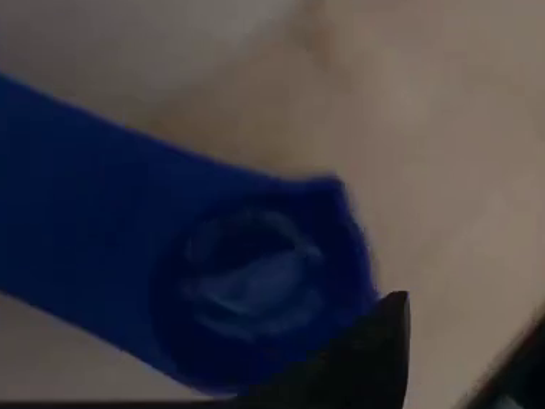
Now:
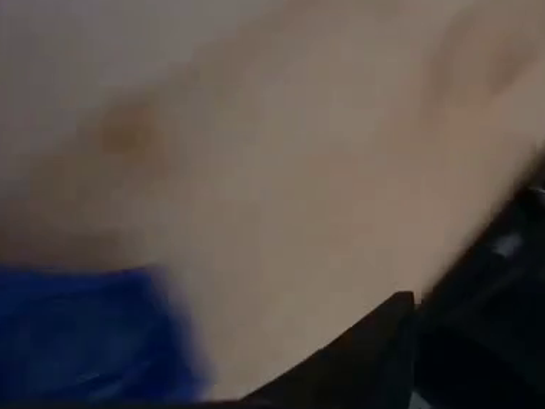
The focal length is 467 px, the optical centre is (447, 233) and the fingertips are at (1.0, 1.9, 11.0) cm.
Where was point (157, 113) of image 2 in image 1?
[338, 13]
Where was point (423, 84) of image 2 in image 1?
out of view
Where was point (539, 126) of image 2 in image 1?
out of view
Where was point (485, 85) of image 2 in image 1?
out of view
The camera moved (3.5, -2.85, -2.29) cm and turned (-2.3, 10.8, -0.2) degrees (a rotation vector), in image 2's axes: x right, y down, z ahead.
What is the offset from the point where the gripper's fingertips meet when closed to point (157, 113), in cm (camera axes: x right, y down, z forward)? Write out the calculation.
In image 1: (338, 13)
Lens distortion: small
With the camera's turn undone = (338, 13) rotated by (2.3, -10.8, 0.2) degrees = (237, -27)
Disparity in y = -27 - 113 = -140 px
Pixels from centre = -27 - 233 = -260 px
Depth = (focal length * move down - pixels from centre * move ahead) / disparity = (467 * (-2.85) - (-260) * (-2.29)) / (-140) = (-1330.95 - 595.4) / (-140) = -1926.35 / (-140) = 13.8 cm
Right of the camera = (x - centre x) * depth / focal length = (157 - 447) * 13.8 / 467 = -8.6 cm
Down from the camera = (y - centre y) * depth / focal length = (113 - 233) * 13.8 / 467 = -3.5 cm
Offset = (right, down, depth) - fingertips = (-8.6, -3.5, 13.8) - (1.0, 1.9, 11.0) = (-9.6, -5.4, 2.8) cm
Between the fingers? no
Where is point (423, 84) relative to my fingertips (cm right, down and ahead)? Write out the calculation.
In image 1: out of view, so can't triangulate
Depth ~ 21.0 cm
Right of the camera = (x - centre x) * depth / focal length = (423 - 447) * 21.0 / 467 = -1.1 cm
Down from the camera = (y - centre y) * depth / focal length = (84 - 233) * 21.0 / 467 = -6.7 cm
Offset = (right, down, depth) - fingertips = (-1.1, -6.7, 21.0) - (1.0, 1.9, 11.0) = (-2.1, -8.6, 10.0) cm
Between the fingers? no
